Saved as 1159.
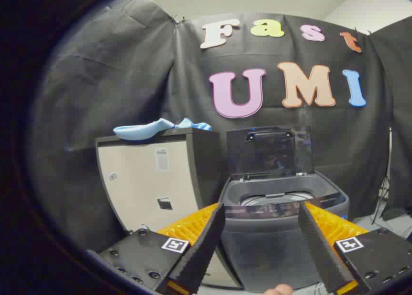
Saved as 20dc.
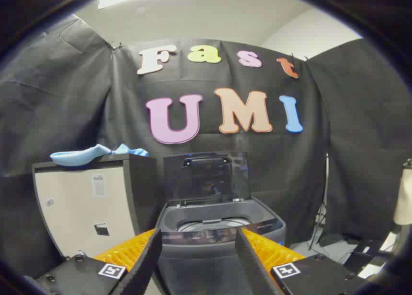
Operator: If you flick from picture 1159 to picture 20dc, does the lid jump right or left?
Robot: Left.
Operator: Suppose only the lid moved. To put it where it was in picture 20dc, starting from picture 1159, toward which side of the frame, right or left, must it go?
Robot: Left.
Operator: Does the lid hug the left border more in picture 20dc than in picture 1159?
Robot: Yes.
